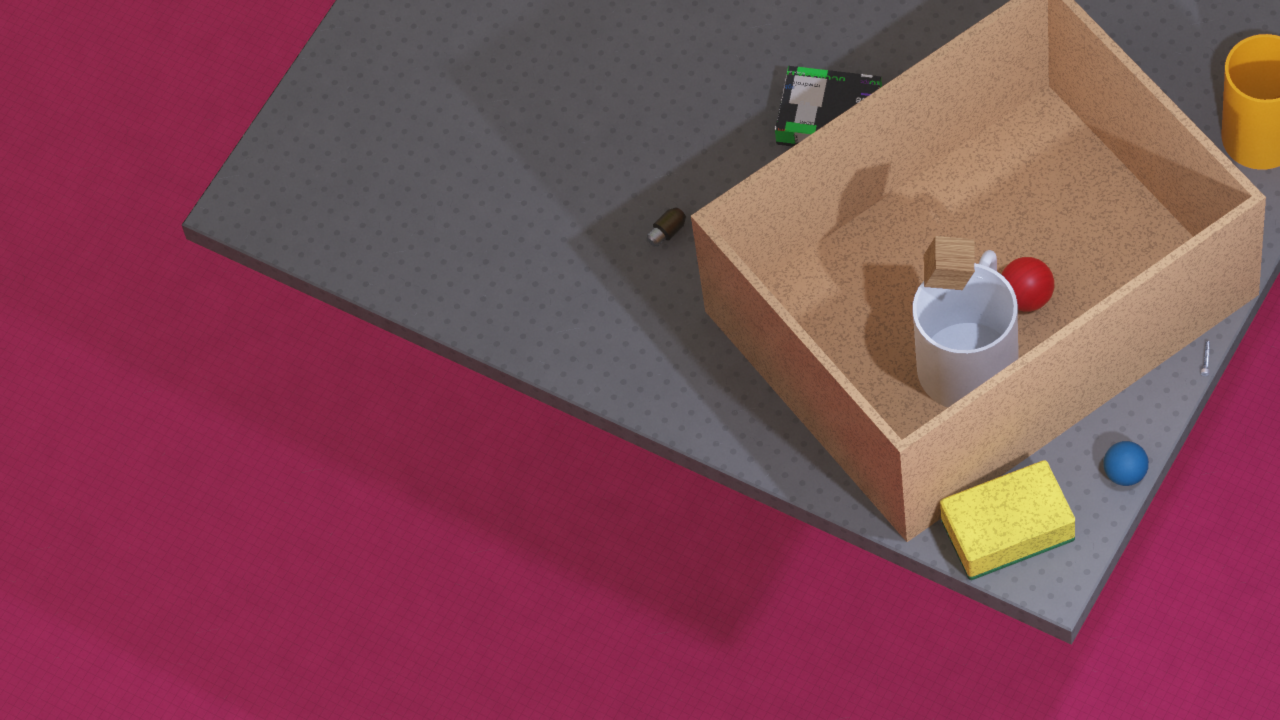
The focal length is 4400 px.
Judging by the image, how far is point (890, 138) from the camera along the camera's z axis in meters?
3.962

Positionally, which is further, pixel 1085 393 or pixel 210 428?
pixel 210 428

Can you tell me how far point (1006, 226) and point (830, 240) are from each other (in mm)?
161

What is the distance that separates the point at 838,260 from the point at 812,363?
23.9 centimetres

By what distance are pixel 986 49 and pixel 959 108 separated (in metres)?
0.074

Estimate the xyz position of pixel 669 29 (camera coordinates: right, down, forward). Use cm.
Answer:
(2.8, -31.2, 415.3)

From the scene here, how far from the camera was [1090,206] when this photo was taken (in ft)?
13.173

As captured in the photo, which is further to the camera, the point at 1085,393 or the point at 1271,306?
the point at 1271,306

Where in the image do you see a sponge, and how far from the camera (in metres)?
(1007,520), 3.825 metres

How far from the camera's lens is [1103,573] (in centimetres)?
383.9

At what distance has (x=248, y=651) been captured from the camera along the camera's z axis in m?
4.892

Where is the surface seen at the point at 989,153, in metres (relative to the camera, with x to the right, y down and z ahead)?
(0.322, -0.190, 4.052)

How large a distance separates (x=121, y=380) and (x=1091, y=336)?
161.9 cm

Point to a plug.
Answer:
(666, 226)

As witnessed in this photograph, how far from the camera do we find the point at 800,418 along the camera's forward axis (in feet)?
12.905

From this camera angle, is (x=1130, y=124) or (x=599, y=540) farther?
(x=599, y=540)

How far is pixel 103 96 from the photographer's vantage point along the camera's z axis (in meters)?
5.269

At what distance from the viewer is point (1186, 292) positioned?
151.70 inches

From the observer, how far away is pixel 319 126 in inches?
162.78
